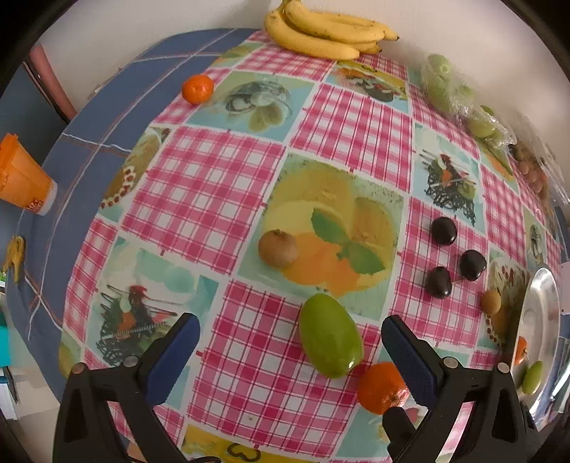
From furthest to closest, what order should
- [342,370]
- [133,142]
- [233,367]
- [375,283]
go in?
[133,142] → [375,283] → [233,367] → [342,370]

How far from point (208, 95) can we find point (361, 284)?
0.247 metres

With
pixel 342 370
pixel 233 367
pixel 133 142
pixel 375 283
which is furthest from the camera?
pixel 133 142

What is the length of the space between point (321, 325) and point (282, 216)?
0.087 meters

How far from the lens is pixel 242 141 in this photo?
18.2 centimetres

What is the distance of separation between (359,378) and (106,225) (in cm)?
26.1

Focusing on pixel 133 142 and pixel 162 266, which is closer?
pixel 162 266

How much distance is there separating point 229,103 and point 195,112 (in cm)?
4.0

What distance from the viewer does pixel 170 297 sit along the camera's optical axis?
0.146 m

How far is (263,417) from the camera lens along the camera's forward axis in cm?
12.7

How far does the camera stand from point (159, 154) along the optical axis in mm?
177

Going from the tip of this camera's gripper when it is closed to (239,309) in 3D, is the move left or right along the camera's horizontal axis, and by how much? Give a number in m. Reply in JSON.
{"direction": "left", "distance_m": 0.035}

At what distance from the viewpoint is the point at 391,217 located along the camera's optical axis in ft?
0.564

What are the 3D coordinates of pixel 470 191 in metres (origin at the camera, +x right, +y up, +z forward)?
(0.217, 0.071, 0.188)

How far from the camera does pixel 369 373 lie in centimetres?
12.4

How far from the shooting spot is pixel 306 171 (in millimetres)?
177

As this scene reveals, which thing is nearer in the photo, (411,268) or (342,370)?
(342,370)

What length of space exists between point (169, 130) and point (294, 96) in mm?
143

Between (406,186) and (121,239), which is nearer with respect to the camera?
(121,239)

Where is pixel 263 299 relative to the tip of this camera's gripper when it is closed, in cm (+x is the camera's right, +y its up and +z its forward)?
(-1.8, 0.1, 2.0)

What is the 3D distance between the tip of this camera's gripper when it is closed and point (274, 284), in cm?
2.8

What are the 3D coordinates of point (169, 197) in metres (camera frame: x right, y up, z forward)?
(-0.104, 0.046, 0.166)

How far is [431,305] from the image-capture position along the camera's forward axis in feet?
0.508

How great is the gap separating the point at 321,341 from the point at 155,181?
0.192 m

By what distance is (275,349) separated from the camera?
142mm

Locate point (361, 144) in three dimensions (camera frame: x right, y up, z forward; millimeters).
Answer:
(72, 105, 190)

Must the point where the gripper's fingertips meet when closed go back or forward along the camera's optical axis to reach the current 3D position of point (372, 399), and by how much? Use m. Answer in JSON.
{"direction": "back", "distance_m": 0.020}
